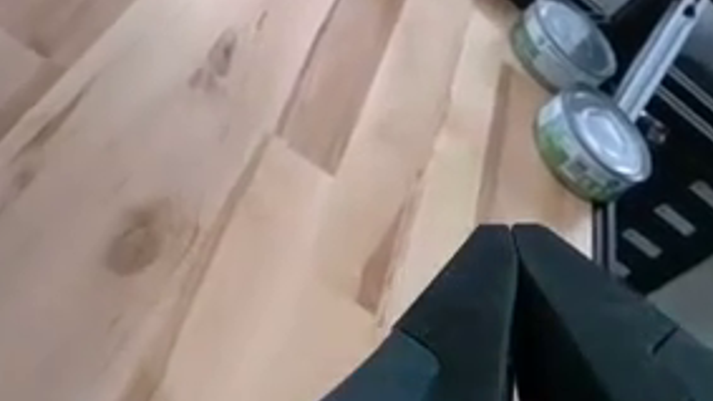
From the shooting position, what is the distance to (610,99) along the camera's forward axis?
23.88 inches

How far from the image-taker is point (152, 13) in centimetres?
42.0

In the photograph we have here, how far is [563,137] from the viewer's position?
0.556m

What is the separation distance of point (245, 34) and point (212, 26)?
0.020m

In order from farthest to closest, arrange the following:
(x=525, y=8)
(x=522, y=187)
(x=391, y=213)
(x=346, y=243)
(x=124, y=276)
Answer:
(x=525, y=8), (x=522, y=187), (x=391, y=213), (x=346, y=243), (x=124, y=276)

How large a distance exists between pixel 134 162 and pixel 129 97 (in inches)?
1.41

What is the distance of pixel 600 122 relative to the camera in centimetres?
58.0

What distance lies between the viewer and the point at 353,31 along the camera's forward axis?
1.694 ft

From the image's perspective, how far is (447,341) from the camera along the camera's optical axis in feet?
0.236

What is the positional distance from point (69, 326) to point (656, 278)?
2.168 ft

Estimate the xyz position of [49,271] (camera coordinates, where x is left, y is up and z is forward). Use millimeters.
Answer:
(112, -25, 317)

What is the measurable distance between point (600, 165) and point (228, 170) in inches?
10.92

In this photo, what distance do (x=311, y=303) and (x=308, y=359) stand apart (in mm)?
27

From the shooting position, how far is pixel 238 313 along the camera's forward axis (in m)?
0.354

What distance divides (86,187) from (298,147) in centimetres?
11.8

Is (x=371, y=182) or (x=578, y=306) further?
(x=371, y=182)

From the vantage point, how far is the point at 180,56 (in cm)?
41.4

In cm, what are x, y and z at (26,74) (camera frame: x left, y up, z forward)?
(13.8, 5.4, 35.6)

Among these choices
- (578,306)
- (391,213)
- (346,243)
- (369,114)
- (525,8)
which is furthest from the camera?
(525,8)

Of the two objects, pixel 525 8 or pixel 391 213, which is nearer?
pixel 391 213

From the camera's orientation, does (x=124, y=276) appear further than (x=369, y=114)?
No

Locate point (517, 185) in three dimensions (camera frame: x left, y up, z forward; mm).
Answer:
(-106, 10, 529)

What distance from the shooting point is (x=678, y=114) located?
71.1cm
